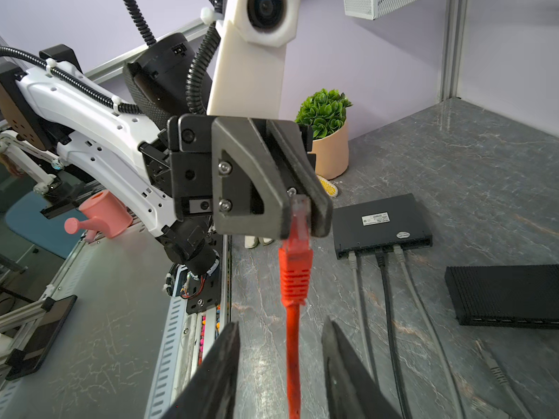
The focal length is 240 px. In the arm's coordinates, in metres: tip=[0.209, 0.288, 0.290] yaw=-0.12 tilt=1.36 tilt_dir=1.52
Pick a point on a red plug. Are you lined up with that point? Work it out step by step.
Red plug: at (294, 260)
Going straight down, the gripper lands at: (291, 355)
Error right in the image ≈ 0.014 m
Error up in the image ≈ 0.020 m
Image right, in the arm's axes = (cos(yaw), sin(yaw)) = (cos(-0.12), sin(-0.12)) = (0.993, -0.120)
Image up, in the arm's axes = (-sin(yaw), cos(yaw)) = (0.120, 0.993)
Move = error right × image right + error up × image up = 0.014 × (0.993, -0.120) + 0.020 × (0.120, 0.993) = (0.016, 0.018) m
Target = tip + move = (0.209, 0.288) + (0.016, 0.018) = (0.225, 0.306) m
Distance to move = √(0.016² + 0.018²) = 0.024 m
Lined up (within 0.02 m)? 0.024 ≥ 0.02, so no
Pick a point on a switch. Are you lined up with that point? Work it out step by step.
Switch: at (382, 225)
Going straight down, the gripper lands at: (291, 355)
Error right in the image ≈ 0.117 m
Error up in the image ≈ 0.265 m
Image right, in the arm's axes = (cos(yaw), sin(yaw)) = (cos(-0.12), sin(-0.12)) = (0.993, -0.120)
Image up, in the arm's axes = (-sin(yaw), cos(yaw)) = (0.120, 0.993)
Move = error right × image right + error up × image up = 0.117 × (0.993, -0.120) + 0.265 × (0.120, 0.993) = (0.148, 0.249) m
Target = tip + move = (0.209, 0.288) + (0.148, 0.249) = (0.357, 0.537) m
Distance to move = √(0.148² + 0.249²) = 0.290 m
Lined up (within 0.02 m)? 0.290 ≥ 0.02, so no
